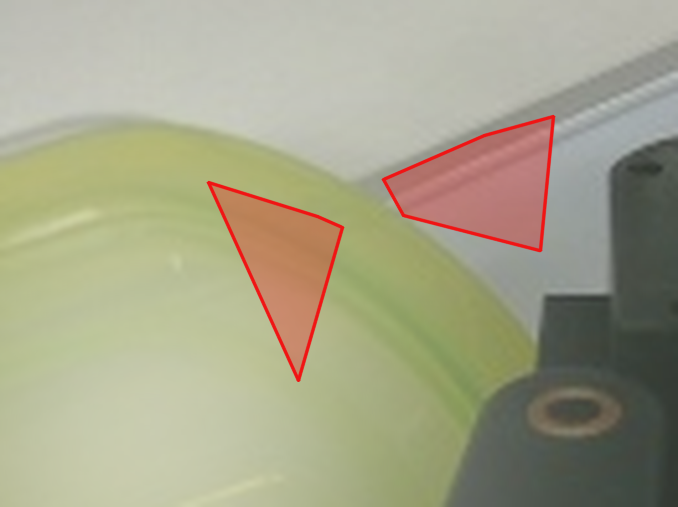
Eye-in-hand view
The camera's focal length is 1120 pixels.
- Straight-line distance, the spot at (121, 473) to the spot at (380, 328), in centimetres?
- 3.4 cm
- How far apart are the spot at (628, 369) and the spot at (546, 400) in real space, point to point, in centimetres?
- 0.9 cm
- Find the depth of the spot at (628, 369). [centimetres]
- 7.9 cm
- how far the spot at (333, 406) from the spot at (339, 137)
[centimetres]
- 4.2 cm
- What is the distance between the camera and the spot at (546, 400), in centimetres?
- 7.4 cm
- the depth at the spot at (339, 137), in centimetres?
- 16.4 cm
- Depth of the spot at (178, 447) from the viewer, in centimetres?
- 14.2 cm
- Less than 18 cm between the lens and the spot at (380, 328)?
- yes
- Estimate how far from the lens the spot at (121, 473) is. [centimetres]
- 14.1 cm
